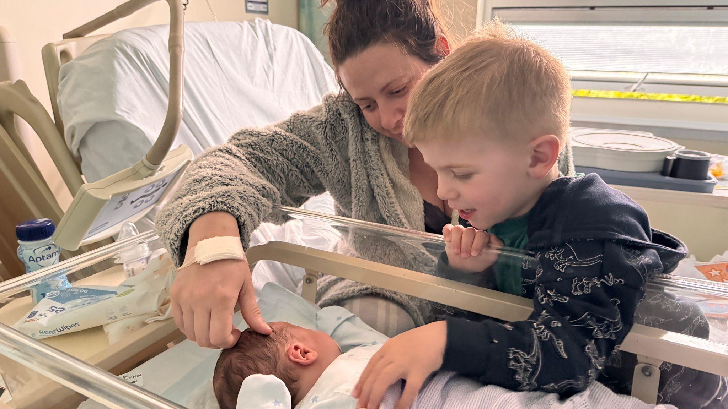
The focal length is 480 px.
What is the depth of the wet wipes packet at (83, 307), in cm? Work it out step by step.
Edges: (15, 323), (168, 294)
Physical span: about 26.9 cm
Span in the image = sqrt((168 - 15)^2 + (323 - 294)^2) = 156 px
Depth = focal length * physical span / span in the image = 480 * 26.9 / 156 = 82.8 cm
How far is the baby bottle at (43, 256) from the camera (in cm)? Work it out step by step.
Edges: (24, 221), (45, 296)
Physical span: about 15.7 cm
Span in the image = sqrt((45 - 24)^2 + (296 - 221)^2) = 78 px
Depth = focal length * physical span / span in the image = 480 * 15.7 / 78 = 96.6 cm
